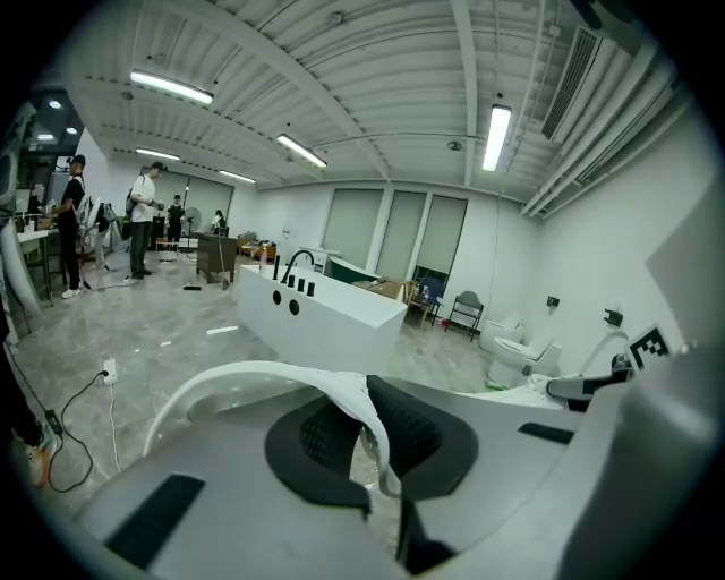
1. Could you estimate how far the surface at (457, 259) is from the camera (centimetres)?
310.5 cm
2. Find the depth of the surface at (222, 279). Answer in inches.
97.3 in
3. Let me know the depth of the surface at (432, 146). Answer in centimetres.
214.5 cm
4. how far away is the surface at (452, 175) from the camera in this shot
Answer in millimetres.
2734 mm
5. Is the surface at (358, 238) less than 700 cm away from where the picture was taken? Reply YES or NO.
YES
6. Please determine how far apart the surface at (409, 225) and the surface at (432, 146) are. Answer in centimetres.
170.4 cm
